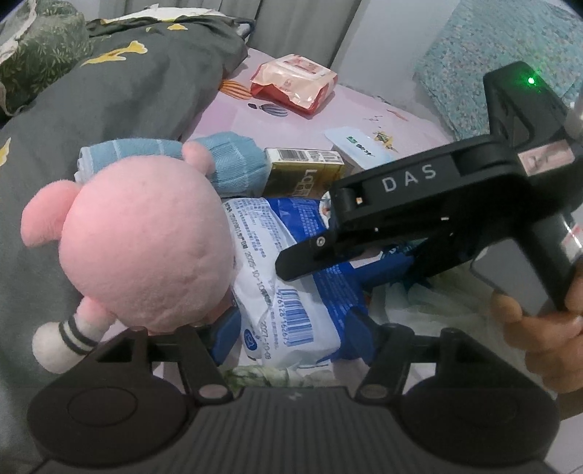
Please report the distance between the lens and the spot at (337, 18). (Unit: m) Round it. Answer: It's 1.56 m away.
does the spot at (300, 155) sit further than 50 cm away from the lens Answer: no
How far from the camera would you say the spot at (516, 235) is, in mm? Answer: About 104 mm from the camera.
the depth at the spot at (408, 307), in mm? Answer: Depth: 189 mm.
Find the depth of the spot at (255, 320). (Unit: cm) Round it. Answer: It's roughly 15 cm from the lens.
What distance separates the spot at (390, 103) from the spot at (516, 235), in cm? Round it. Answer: approx 222 cm
